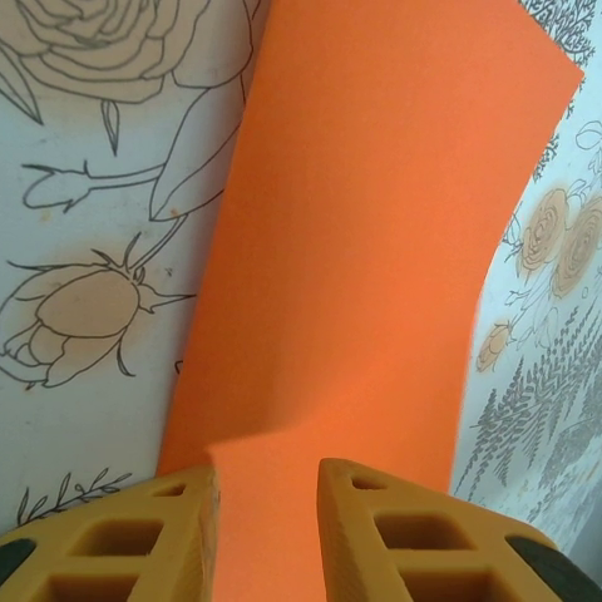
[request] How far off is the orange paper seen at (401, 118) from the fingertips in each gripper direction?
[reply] 0.023 meters right / 0.063 meters up / 0.024 meters forward.
